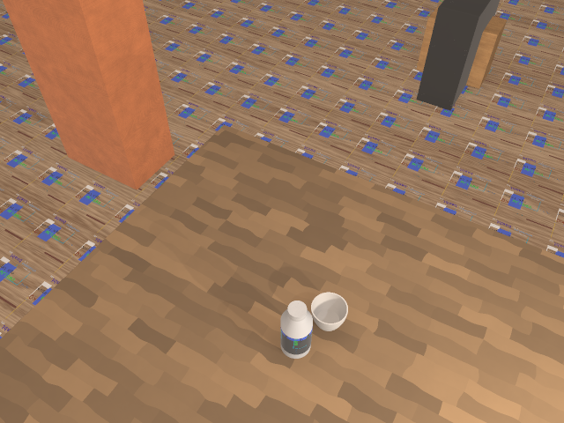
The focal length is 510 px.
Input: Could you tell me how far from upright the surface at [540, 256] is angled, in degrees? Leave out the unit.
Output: 90
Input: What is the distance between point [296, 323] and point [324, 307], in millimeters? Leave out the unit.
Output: 133
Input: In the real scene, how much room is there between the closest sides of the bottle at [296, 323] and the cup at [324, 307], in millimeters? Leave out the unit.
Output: 16
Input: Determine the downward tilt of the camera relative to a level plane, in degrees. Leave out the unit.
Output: 48
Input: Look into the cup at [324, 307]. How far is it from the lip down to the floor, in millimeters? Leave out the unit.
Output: 39
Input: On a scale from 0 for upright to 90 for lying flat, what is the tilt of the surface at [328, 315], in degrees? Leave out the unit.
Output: 90
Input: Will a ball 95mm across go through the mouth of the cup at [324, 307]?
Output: no
